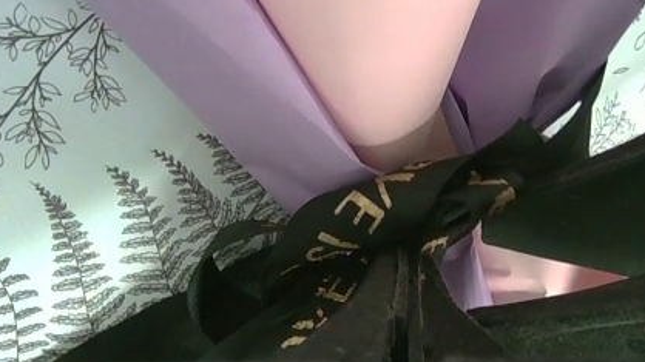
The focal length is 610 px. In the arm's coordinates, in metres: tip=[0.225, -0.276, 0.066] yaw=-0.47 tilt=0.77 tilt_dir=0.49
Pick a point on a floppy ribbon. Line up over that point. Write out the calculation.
Floppy ribbon: at (355, 228)
Spot straight below the gripper: (408, 262)
Error right in the picture ~ -0.015 m
Error up in the picture ~ 0.012 m
Picture right, in the arm's axes = (cos(yaw), sin(yaw)) = (cos(-0.47), sin(-0.47)) = (0.892, -0.453)
Picture up, in the arm's axes = (-sin(yaw), cos(yaw)) = (0.453, 0.892)
Move = error right * picture right + error up * picture up = -0.015 * (0.892, -0.453) + 0.012 * (0.453, 0.892) = (-0.008, 0.017) m
Goal = tip + move = (0.225, -0.276) + (-0.008, 0.017) = (0.217, -0.259) m
Distance to move = sqrt((-0.008)**2 + 0.017**2) = 0.019 m
Lined up to begin with (within 0.02 m)? 0.019 < 0.02, so yes
